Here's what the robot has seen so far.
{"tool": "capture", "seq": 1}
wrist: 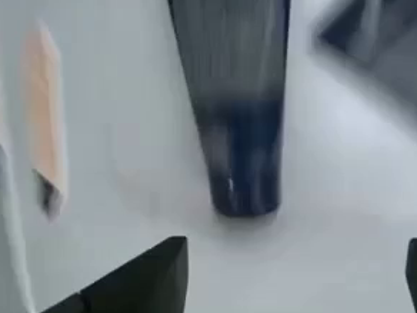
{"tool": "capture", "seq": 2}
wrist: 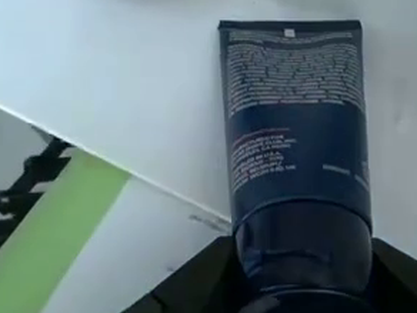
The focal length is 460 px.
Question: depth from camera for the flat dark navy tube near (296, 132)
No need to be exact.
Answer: 10 centimetres

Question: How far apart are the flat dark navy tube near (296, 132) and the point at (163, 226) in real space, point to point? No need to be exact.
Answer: 4 centimetres

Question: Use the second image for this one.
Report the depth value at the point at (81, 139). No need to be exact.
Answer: 12 centimetres

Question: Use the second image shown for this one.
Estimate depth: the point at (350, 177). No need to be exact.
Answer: 9 centimetres

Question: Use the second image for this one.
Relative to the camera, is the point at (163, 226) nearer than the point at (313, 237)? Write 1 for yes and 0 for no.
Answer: 0

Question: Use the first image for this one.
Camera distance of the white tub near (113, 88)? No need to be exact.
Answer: 19 centimetres

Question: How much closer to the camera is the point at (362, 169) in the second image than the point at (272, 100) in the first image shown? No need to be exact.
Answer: 8 centimetres

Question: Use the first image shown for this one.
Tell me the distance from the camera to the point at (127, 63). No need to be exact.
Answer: 18 centimetres

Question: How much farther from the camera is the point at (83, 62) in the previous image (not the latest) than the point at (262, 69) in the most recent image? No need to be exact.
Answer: 8 centimetres

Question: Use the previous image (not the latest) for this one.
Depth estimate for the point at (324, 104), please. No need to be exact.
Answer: 19 centimetres

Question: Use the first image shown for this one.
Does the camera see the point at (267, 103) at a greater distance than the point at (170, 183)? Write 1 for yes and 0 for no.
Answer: 0

